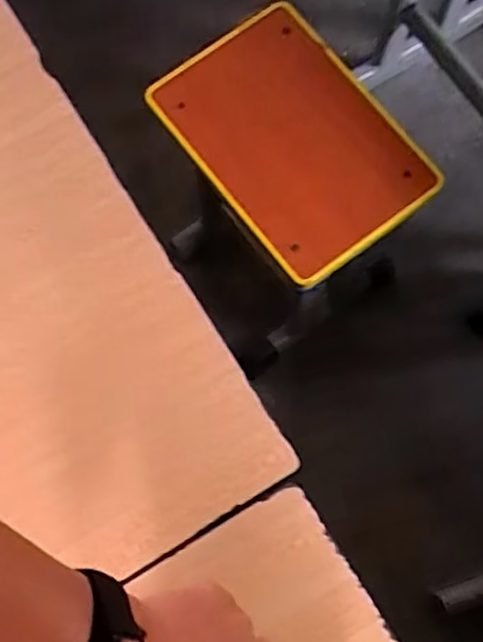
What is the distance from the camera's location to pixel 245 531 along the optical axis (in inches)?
17.96

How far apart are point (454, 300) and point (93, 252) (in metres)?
0.832

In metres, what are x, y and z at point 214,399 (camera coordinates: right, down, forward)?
(-0.019, 0.057, 0.488)

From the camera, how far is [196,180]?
3.940 ft

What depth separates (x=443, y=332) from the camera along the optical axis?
1.197m

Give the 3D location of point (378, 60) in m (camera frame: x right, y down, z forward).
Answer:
(0.247, -0.468, 1.279)

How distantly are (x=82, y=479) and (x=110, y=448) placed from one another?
0.029 metres

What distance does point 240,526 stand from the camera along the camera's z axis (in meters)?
0.457

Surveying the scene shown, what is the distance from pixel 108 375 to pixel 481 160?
94.1 cm

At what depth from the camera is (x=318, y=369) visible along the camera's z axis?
1.197 meters

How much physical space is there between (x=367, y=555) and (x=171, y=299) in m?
0.872

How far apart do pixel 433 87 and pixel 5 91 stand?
95.9 centimetres

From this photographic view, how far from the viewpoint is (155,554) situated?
454 millimetres

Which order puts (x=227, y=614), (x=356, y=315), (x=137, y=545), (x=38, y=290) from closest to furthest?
(x=227, y=614) → (x=137, y=545) → (x=38, y=290) → (x=356, y=315)

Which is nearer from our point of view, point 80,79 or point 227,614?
point 227,614

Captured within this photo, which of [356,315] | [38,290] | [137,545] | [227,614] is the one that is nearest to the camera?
[227,614]

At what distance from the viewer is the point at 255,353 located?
1218 millimetres

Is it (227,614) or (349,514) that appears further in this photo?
(349,514)

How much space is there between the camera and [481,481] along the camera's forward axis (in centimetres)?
121.0

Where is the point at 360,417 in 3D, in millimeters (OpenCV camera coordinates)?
(213, 174, 1206)

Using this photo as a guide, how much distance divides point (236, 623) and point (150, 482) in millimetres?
126

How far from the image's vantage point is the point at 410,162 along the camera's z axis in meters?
0.860

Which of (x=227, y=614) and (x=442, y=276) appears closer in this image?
(x=227, y=614)
